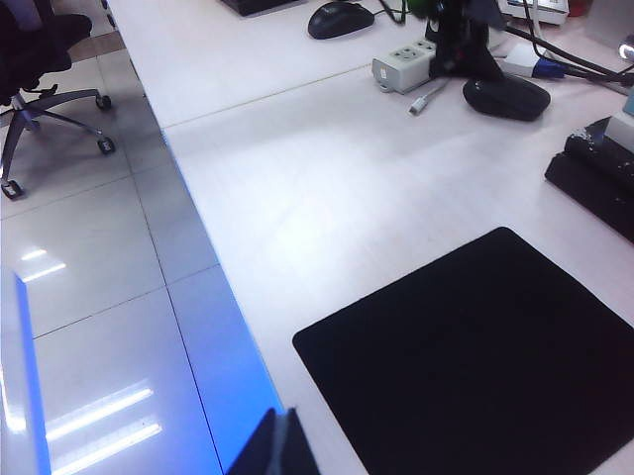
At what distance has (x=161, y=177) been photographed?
1.77m

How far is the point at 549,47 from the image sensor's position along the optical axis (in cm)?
57.3

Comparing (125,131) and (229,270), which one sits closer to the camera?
(229,270)

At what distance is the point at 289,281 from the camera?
390 millimetres

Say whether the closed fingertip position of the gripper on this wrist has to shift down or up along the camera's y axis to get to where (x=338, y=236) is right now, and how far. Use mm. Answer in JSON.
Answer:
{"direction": "up", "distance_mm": 37}

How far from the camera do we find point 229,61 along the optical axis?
687 mm

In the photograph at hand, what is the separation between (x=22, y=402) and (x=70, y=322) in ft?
3.63

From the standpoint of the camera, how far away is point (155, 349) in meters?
1.25

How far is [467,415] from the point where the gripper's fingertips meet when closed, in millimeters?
243

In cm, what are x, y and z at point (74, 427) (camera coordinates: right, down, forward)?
(-61.5, 47.6, 112.1)

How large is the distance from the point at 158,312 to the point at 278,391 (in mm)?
1110

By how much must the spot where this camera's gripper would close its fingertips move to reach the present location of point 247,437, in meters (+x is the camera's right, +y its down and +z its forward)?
(-0.169, 0.438, 0.968)

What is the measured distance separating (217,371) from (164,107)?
786mm

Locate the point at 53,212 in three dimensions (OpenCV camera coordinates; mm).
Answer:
(-996, -88, 1679)

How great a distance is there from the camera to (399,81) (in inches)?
22.32

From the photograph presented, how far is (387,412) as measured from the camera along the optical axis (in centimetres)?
30.5

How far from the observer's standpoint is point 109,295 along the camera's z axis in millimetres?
1390

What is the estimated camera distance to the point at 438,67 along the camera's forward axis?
1.366 feet

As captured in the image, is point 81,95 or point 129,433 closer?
point 129,433

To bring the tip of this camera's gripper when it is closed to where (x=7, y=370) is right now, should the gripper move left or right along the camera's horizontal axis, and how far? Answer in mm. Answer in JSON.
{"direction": "left", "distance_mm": 254}

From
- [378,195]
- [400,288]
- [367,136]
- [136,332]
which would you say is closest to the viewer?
[400,288]

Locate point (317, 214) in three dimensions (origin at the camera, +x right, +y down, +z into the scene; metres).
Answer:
(-0.005, -0.022, 0.444)

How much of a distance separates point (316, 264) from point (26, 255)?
1.51 meters

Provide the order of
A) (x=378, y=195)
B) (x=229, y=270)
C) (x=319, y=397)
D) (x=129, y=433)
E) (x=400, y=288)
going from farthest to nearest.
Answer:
(x=129, y=433), (x=378, y=195), (x=229, y=270), (x=400, y=288), (x=319, y=397)

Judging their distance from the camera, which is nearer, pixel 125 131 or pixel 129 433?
pixel 129 433

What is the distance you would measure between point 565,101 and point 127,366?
117.9cm

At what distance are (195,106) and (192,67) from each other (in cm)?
11.7
